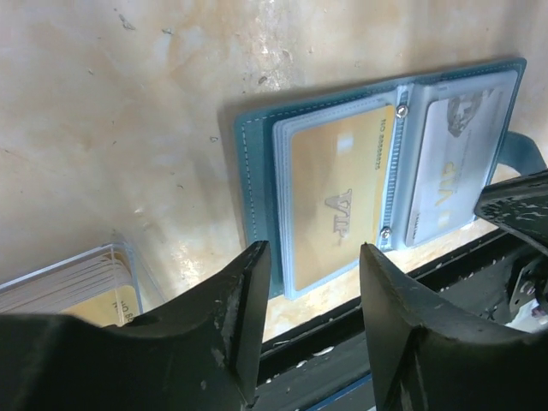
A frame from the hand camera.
the yellow-orange credit card at (336, 197) depth (from camera) (cm): 17.0
depth at the holder at (253, 171) (cm): 15.6
nearest to cam (the spot at (259, 272)|the spot at (181, 311)): spot at (181, 311)
the spot at (115, 224) camera range (cm): 14.7
the spot at (28, 37) depth (from camera) (cm): 10.8
closest between the spot at (300, 287) and the spot at (168, 109): spot at (168, 109)
